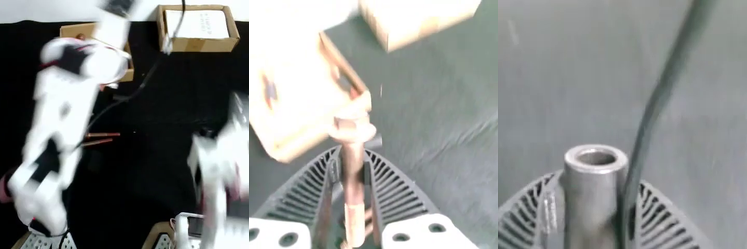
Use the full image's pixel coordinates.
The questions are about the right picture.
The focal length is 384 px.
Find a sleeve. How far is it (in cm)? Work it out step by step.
Pixel: (592, 214)
Edges: (564, 206), (619, 211)
Apparent size = √((619 - 564)² + (211 - 206)²) = 55 px
Real size ≈ 1.7 cm
Depth = focal length × real size / apparent size = 384 × 1.7 / 55 = 11.9 cm
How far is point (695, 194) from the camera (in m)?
0.294
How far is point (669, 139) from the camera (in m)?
0.318
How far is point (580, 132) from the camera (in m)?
0.329
